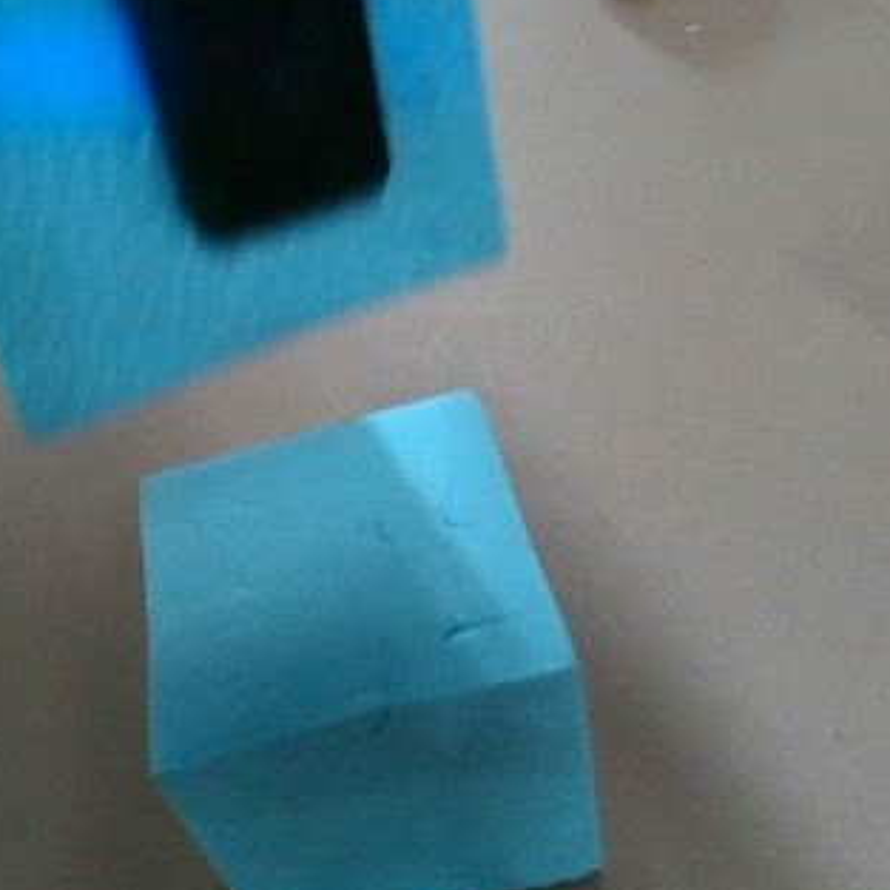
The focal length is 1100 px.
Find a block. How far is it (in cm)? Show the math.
Pixel: (371, 723)
Edges: (151, 726), (562, 624)
Apparent size = √((562 - 151)² + (726 - 624)²) = 423 px
Actual size ≈ 5.9 cm
Depth = focal length · actual size / apparent size = 1100 · 5.9 / 423 = 15.3 cm
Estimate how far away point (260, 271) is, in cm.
11.2
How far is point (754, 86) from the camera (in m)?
0.338
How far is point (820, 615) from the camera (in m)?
0.209
